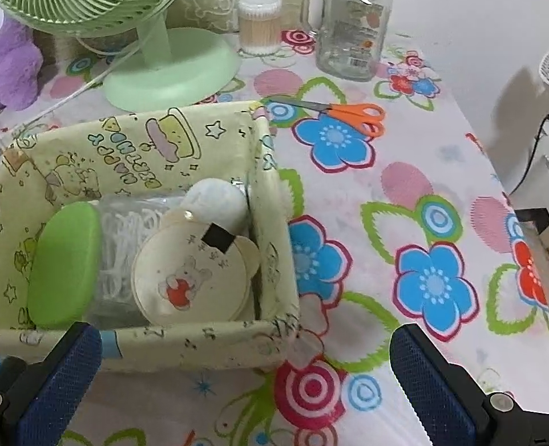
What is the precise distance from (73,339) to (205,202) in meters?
0.15

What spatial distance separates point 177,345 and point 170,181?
15.5 centimetres

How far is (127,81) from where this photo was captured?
36.8 cm

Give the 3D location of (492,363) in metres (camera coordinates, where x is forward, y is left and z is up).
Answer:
(0.227, -0.178, -0.111)

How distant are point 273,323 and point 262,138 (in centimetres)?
11.2

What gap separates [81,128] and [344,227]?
21.8 cm

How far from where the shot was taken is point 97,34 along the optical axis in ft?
0.88

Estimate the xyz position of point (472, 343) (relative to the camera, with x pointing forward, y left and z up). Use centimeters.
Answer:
(23.7, -16.0, -9.4)

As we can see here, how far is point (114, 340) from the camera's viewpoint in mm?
141

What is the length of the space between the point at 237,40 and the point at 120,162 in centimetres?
29.4

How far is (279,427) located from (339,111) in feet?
1.01

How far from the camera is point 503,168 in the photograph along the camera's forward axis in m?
0.82

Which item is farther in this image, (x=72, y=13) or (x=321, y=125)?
(x=321, y=125)

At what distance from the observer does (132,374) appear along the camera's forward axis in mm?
221

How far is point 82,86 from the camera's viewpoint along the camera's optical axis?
15.64 inches

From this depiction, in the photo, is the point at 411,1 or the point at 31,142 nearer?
the point at 31,142

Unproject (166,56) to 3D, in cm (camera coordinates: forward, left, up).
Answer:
(37.0, 12.5, 19.9)

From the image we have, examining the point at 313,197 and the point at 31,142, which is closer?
the point at 31,142

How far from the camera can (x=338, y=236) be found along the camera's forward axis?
284 millimetres

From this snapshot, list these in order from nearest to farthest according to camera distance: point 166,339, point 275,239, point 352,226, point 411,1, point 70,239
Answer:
point 166,339
point 275,239
point 70,239
point 352,226
point 411,1

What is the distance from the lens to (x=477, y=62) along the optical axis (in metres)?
0.54

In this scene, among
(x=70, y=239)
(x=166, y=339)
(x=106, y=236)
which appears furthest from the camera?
(x=106, y=236)

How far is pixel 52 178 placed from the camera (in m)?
0.24
